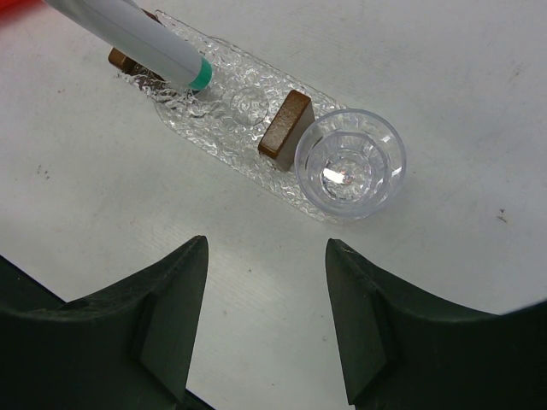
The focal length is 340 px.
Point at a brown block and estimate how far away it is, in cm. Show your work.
Location: (293, 119)
Endpoints: (273, 159), (305, 95)
Apparent size = √((305 - 273)² + (159 - 95)²) = 72 px
Actual size ≈ 5.9 cm
Depth = focal length · actual size / apparent size = 340 · 5.9 / 72 = 27.9 cm
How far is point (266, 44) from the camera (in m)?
0.372
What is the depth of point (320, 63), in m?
0.360
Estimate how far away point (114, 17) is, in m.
0.185
